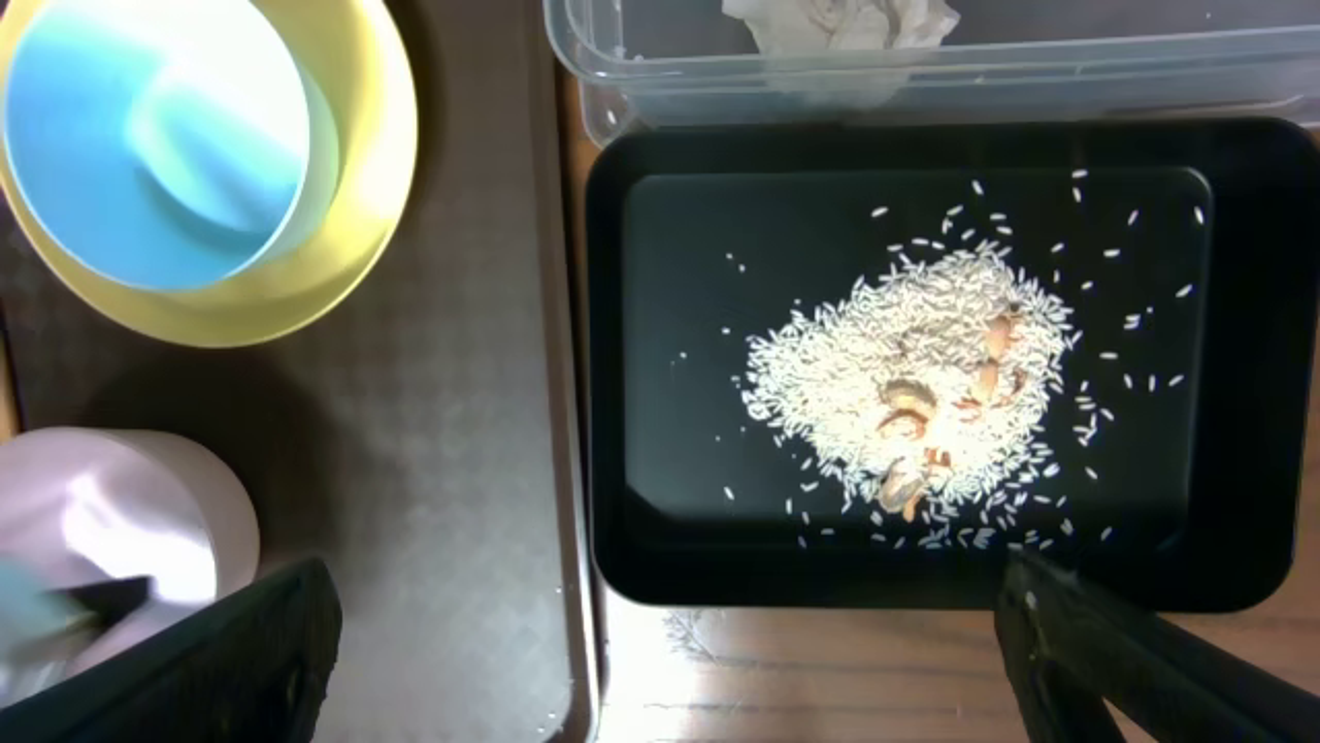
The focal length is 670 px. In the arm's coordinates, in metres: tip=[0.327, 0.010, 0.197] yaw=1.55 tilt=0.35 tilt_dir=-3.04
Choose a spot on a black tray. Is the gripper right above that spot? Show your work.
Black tray: at (757, 195)
Going straight down, the gripper lands at: (676, 410)
Error right in the image ≈ 0.034 m
Error up in the image ≈ 0.096 m
Image right, in the arm's axes = (cos(yaw), sin(yaw)) = (cos(1.55), sin(1.55)) = (0.021, 1.000)
Image up, in the arm's axes = (-sin(yaw), cos(yaw)) = (-1.000, 0.021)
Move = error right × image right + error up × image up = 0.034 × (0.021, 1.000) + 0.096 × (-1.000, 0.021) = (-0.095, 0.036) m
Target = tip + move = (0.327, 0.010) + (-0.095, 0.036) = (0.232, 0.046) m
Length of the move = √((-0.095)² + 0.036²) = 0.102 m
Lined up (within 0.02 m)? 0.102 ≥ 0.02, so no
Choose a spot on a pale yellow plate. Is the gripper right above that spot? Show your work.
Pale yellow plate: at (341, 34)
Going straight down, the gripper lands at: (676, 410)
Error right in the image ≈ -0.144 m
Error up in the image ≈ 0.161 m
Image right, in the arm's axes = (cos(yaw), sin(yaw)) = (cos(1.55), sin(1.55)) = (0.021, 1.000)
Image up, in the arm's axes = (-sin(yaw), cos(yaw)) = (-1.000, 0.021)
Move = error right × image right + error up × image up = -0.144 × (0.021, 1.000) + 0.161 × (-1.000, 0.021) = (-0.164, -0.141) m
Target = tip + move = (0.327, 0.010) + (-0.164, -0.141) = (0.163, -0.131) m
Length of the move = √((-0.164)² + (-0.141)²) = 0.216 m
Lined up (within 0.02 m)? 0.216 ≥ 0.02, so no
